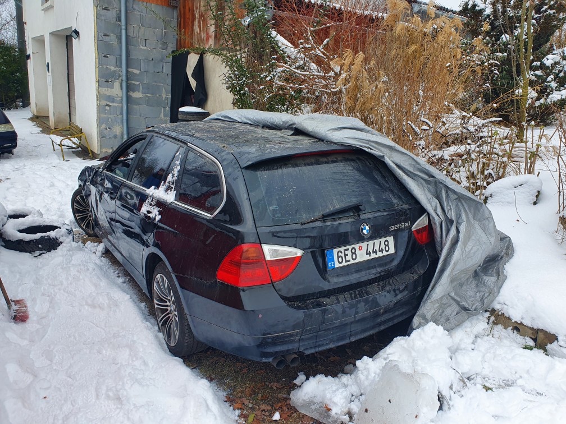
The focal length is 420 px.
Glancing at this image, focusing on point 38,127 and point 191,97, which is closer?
point 191,97

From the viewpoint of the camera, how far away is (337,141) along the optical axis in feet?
10.0

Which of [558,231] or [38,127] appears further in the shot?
[38,127]

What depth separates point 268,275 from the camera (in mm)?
2424

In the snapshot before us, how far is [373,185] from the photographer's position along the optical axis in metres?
2.95

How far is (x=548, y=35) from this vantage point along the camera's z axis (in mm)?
8461

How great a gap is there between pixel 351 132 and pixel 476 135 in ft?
7.23

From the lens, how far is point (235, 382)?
2.92m

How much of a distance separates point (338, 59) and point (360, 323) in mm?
3471

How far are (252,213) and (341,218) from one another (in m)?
0.56

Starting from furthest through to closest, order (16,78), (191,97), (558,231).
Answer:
(16,78) → (191,97) → (558,231)

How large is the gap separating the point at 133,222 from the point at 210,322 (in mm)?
1333

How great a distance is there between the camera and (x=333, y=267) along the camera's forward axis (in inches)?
102

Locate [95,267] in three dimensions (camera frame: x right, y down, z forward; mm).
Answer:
(-1924, 568, 4363)

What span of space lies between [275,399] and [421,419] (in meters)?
0.95

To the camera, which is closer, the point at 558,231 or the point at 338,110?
the point at 558,231

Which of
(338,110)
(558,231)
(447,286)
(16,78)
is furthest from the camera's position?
(16,78)

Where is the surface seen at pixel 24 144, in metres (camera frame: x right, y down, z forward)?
(-7.27, -1.91, 11.96)

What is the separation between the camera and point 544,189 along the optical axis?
4.27 m

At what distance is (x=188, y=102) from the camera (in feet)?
34.6

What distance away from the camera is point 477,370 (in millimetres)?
2756

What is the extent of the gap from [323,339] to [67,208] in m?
5.11

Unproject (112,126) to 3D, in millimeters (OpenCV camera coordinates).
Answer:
(-4142, -2081, 10320)
